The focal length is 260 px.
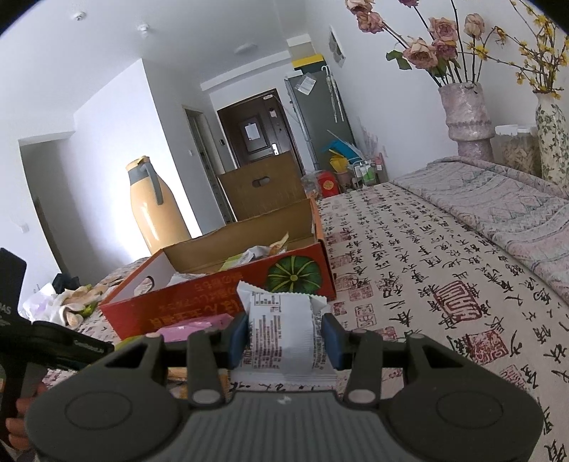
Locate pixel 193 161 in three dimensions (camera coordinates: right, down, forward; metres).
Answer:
(-1.217, -1.264, 3.215)

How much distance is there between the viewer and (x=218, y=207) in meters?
3.683

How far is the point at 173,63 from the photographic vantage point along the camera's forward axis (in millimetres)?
2661

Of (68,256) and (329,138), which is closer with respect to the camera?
(329,138)

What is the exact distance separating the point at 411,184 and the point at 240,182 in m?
0.920

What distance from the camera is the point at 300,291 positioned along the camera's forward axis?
0.910 feet

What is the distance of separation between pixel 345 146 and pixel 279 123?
2461 millimetres

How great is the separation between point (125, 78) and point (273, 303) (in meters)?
3.583

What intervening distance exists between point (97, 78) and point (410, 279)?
3.633 metres

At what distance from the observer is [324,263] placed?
0.868 ft

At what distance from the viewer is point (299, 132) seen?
4.464 metres

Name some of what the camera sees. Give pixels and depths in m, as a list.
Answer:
- white packet (281, 327): 0.120 m
- box (213, 306): 0.292 m

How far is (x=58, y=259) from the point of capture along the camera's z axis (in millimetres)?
3225

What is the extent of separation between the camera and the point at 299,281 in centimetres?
27.3

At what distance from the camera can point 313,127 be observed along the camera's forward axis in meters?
2.857

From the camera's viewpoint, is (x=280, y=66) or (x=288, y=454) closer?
(x=288, y=454)

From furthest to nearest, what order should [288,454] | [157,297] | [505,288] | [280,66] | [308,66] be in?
[280,66]
[308,66]
[157,297]
[505,288]
[288,454]

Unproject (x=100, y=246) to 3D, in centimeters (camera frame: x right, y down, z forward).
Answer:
(-265.5, -15.6, 313.4)
